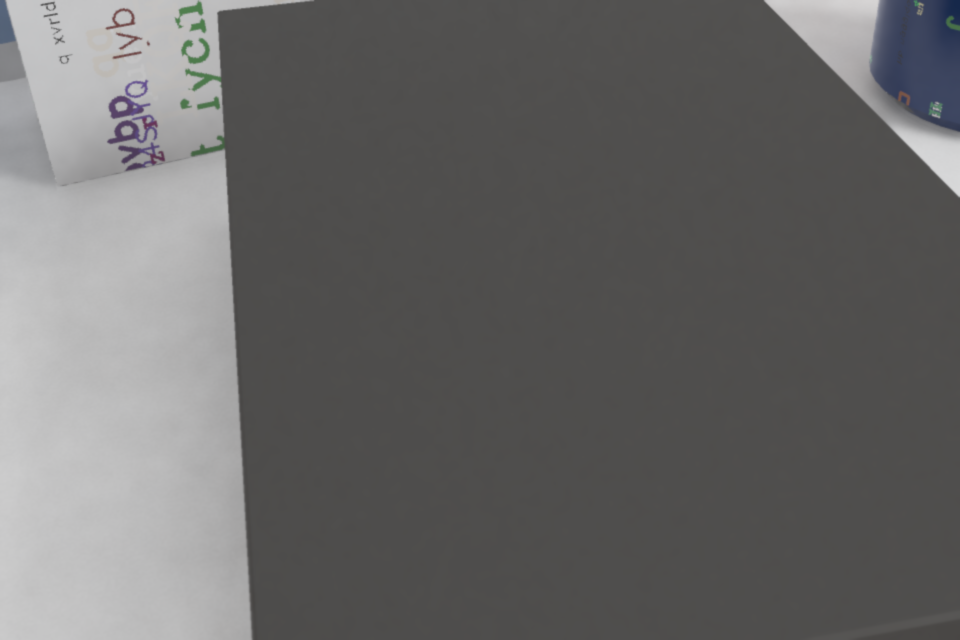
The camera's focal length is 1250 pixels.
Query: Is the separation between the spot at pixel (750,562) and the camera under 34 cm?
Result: Yes
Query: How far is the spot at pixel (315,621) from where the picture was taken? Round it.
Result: 17 cm
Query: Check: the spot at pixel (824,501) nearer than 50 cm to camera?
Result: Yes
